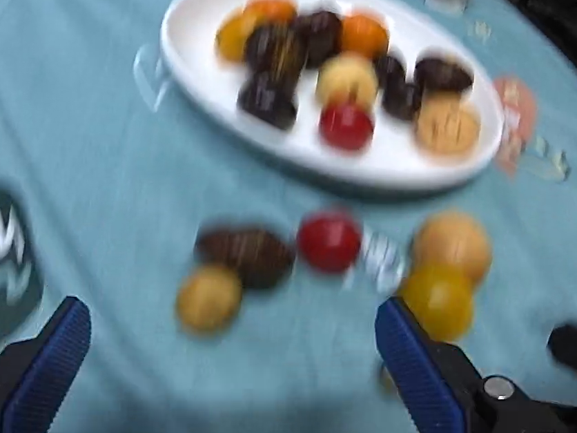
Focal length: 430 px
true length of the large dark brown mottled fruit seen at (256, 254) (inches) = 1.5
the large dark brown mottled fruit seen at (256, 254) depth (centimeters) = 17.3
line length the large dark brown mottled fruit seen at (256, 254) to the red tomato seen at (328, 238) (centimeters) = 3.9
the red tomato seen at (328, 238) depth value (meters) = 0.191
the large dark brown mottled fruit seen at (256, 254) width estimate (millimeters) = 21
